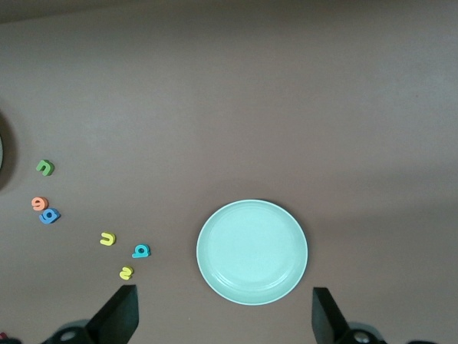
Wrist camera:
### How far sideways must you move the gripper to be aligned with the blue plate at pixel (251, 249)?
2.1 centimeters right

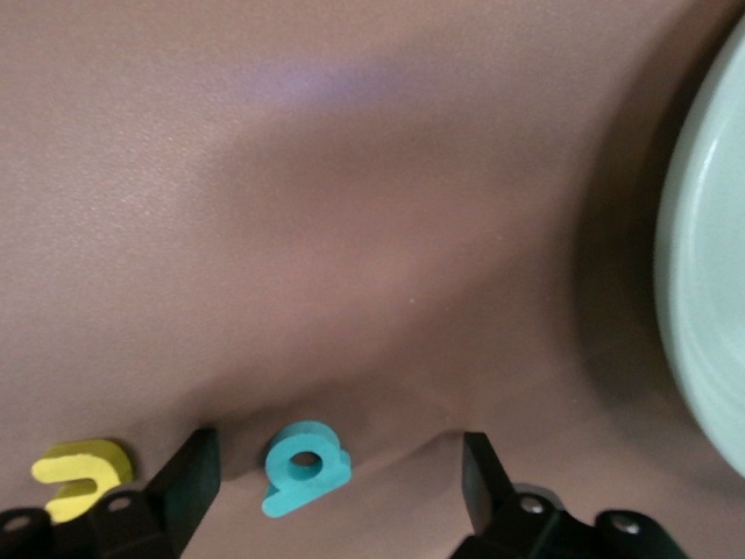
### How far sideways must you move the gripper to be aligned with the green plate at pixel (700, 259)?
10.8 centimeters right

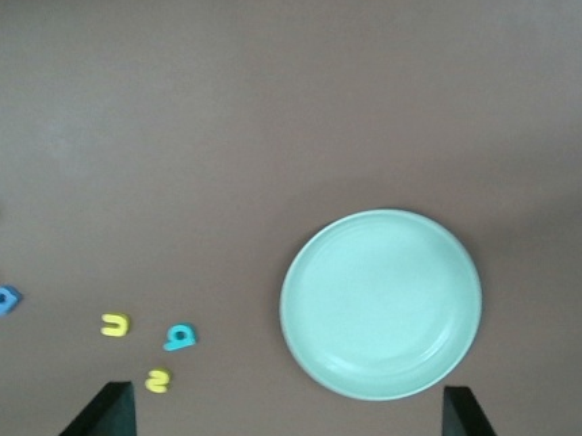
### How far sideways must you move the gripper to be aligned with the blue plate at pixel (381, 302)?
6.8 centimeters right

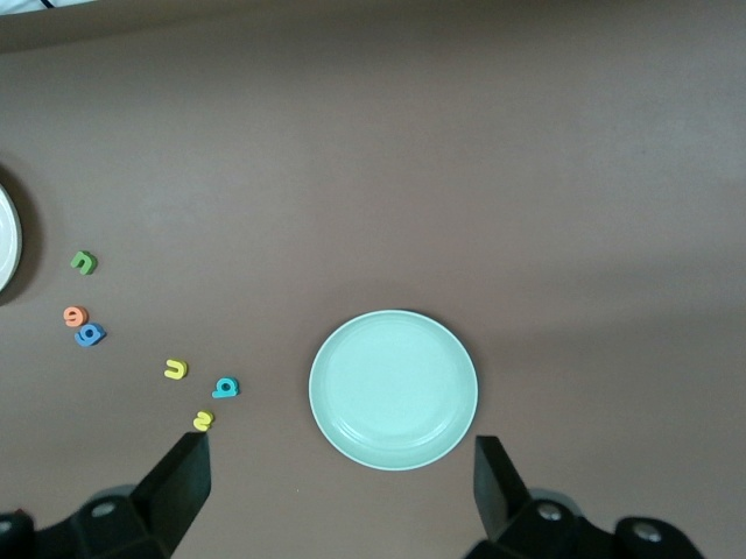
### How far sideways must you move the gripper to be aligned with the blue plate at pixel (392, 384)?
3.4 centimeters right

